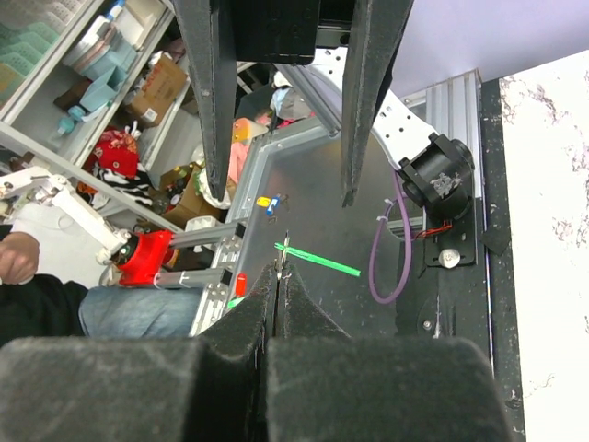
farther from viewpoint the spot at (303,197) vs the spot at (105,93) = the spot at (105,93)
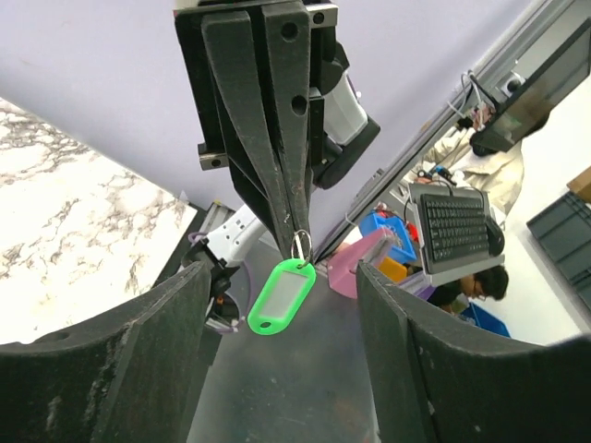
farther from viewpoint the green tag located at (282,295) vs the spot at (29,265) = the spot at (29,265)
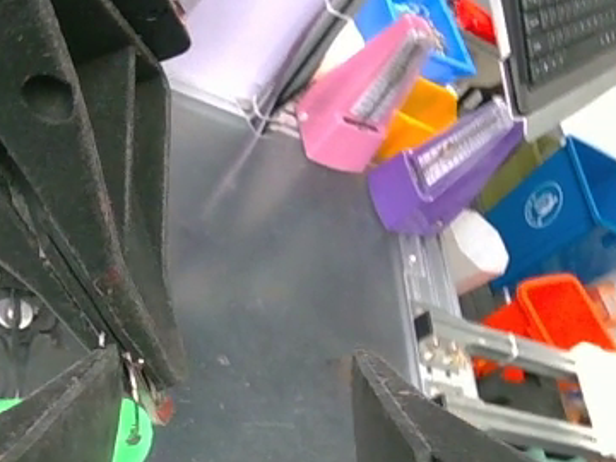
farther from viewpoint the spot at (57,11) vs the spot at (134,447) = the spot at (134,447)
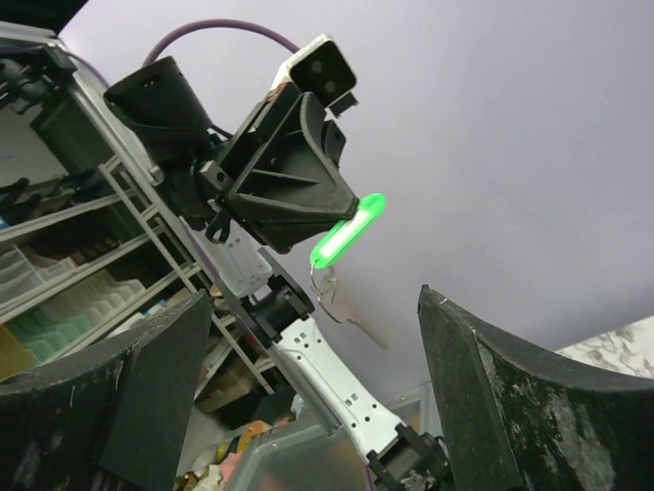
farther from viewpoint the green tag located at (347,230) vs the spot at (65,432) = the green tag located at (347,230)
